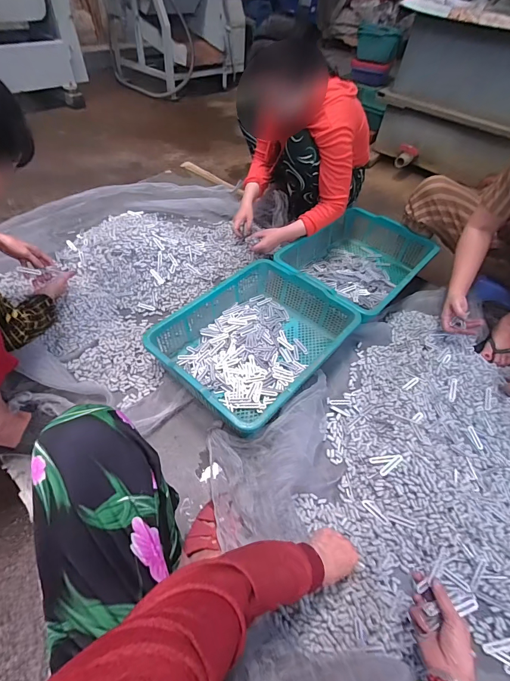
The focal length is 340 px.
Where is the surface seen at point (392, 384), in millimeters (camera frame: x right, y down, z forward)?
(370, 118, 903)

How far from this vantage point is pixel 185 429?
32.17 inches

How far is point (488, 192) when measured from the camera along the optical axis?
0.882 m

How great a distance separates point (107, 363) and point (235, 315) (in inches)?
15.14

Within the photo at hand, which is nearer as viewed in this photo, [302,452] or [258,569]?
[258,569]

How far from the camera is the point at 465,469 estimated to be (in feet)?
2.544

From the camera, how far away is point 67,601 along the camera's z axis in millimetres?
346

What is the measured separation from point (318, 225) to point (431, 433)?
0.711 meters

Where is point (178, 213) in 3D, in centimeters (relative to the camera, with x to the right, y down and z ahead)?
(-33.1, -55.0, 145.0)

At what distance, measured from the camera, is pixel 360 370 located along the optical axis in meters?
0.967

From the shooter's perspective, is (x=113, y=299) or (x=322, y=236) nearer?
(x=113, y=299)

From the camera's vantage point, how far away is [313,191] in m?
1.111

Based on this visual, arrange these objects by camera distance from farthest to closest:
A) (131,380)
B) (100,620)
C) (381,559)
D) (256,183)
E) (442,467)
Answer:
(256,183)
(131,380)
(442,467)
(381,559)
(100,620)

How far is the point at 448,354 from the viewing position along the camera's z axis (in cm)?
95.4

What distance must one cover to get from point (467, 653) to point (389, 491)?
27.2 centimetres

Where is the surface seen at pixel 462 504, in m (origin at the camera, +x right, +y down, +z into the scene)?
(0.438, 0.345, 0.707)

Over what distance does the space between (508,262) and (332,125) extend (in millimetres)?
660

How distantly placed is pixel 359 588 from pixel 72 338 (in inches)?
36.16

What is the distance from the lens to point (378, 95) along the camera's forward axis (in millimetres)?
2110

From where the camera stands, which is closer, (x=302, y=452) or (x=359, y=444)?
(x=302, y=452)

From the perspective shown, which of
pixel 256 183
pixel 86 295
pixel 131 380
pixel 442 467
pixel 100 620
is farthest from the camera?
pixel 256 183

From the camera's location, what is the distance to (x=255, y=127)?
1.248m

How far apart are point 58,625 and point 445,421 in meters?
0.863
